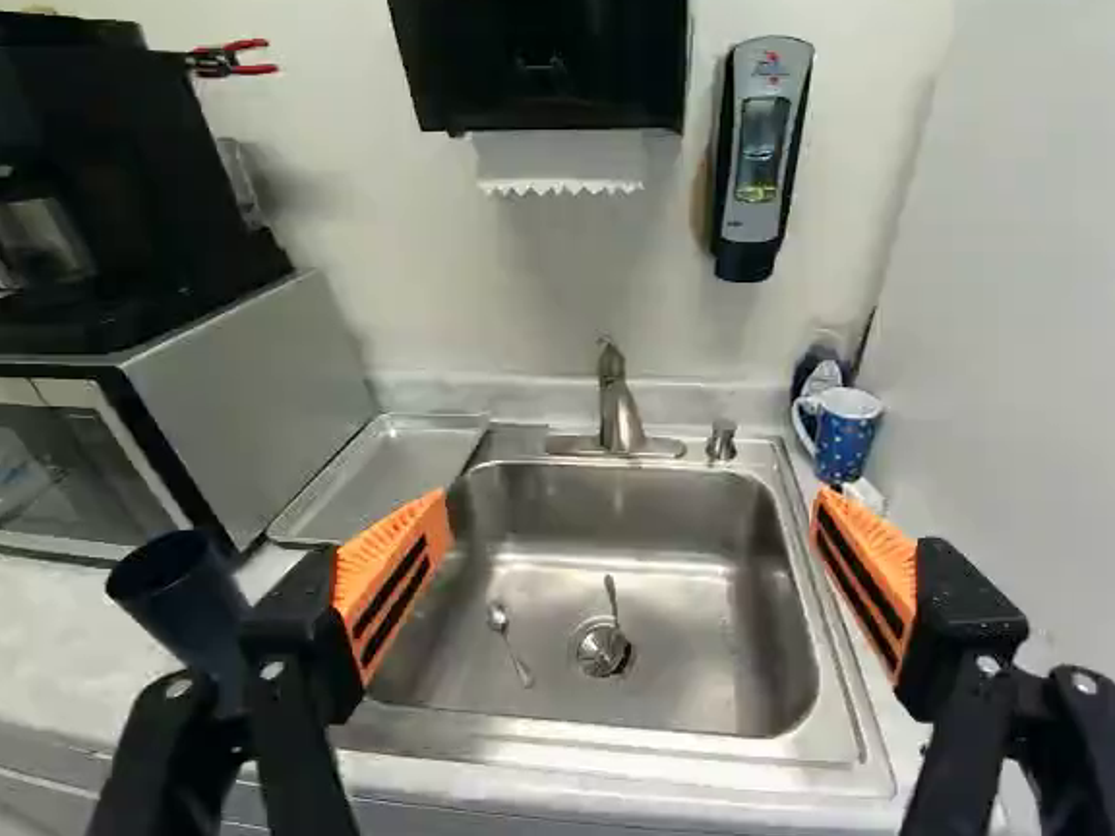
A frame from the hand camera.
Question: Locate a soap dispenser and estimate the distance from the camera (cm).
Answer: (761, 151), 60.0 cm

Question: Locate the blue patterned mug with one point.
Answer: (844, 436)

